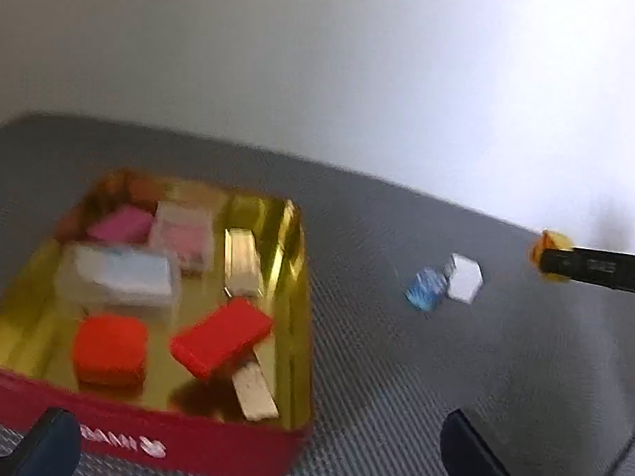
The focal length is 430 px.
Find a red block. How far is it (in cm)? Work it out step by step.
Position in the image: (227, 335)
Opposite edges: (208, 316), (238, 362)
Span in the image = √((238 − 208)² + (362 − 316)²) = 55 px
True span ≈ 3.5 cm
Depth = focal length × true span / span in the image = 430 × 3.5 / 55 = 27.4 cm
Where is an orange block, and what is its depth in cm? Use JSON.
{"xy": [108, 350], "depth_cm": 25.4}
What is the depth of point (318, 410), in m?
0.286
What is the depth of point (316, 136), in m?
0.589
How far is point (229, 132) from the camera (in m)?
0.607
